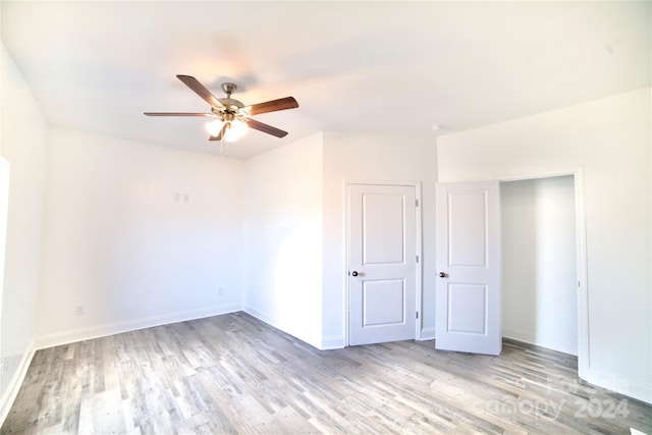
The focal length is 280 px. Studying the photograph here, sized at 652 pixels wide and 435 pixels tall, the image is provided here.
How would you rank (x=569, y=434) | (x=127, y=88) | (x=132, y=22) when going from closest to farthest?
1. (x=132, y=22)
2. (x=569, y=434)
3. (x=127, y=88)

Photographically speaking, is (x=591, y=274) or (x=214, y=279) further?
(x=214, y=279)

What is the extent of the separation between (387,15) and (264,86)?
1.19m

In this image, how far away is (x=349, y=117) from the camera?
3145 millimetres

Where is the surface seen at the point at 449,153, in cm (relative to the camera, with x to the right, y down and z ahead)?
(168, -87, 378)

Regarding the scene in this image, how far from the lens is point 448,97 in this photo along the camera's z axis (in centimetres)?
263

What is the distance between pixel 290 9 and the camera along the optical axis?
5.11 ft

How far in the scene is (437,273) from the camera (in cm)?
361

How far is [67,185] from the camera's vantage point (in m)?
3.65

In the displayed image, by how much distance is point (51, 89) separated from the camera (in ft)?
8.36

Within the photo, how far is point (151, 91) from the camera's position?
250cm

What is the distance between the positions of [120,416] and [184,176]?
3.34 m

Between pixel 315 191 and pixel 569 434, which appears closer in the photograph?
pixel 569 434

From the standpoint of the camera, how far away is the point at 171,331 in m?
4.04

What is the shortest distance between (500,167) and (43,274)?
19.0 feet

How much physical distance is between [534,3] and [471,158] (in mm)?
2249

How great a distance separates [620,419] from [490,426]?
1.09 m

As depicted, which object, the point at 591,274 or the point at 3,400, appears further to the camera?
the point at 591,274

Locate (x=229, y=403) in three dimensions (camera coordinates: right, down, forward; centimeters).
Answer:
(-83, 162, 241)

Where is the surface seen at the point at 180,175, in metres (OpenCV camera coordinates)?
(-2.38, -0.68, 4.55)

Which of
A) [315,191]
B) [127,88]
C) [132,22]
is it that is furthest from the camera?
[315,191]

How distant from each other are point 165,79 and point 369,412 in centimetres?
323

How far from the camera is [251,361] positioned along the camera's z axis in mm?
3182
